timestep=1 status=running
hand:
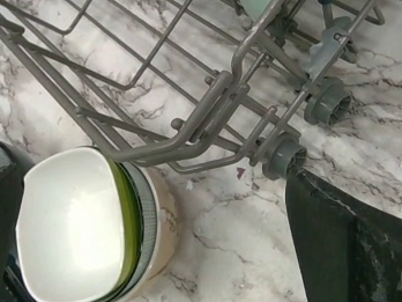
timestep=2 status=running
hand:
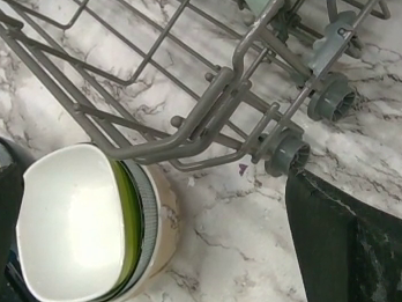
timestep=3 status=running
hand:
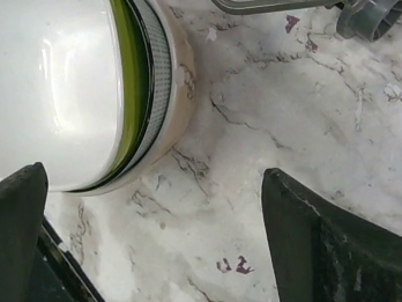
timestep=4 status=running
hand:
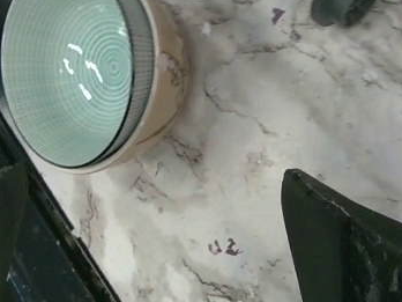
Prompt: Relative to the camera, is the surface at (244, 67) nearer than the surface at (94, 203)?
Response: yes

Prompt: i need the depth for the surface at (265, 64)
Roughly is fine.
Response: 0.26 metres

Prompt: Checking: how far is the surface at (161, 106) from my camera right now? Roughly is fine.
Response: 0.23 metres

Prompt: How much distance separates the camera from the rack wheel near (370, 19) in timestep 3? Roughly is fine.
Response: 0.19 metres

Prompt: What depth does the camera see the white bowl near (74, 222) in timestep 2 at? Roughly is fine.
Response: 0.35 metres

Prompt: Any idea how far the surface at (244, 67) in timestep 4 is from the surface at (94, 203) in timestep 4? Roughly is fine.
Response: 0.15 metres

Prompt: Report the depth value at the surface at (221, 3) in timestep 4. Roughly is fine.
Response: 0.27 metres

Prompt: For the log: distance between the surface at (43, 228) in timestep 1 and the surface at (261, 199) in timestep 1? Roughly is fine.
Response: 0.17 metres

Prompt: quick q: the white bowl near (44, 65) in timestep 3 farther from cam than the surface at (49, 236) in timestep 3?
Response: no

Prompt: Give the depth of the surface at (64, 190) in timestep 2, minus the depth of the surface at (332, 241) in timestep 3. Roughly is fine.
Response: 0.25 metres

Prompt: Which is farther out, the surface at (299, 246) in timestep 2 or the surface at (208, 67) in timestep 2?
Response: the surface at (208, 67) in timestep 2

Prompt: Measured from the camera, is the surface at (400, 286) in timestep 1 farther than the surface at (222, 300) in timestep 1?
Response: no

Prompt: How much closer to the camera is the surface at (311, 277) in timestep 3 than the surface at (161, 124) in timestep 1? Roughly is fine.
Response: 0.30 metres

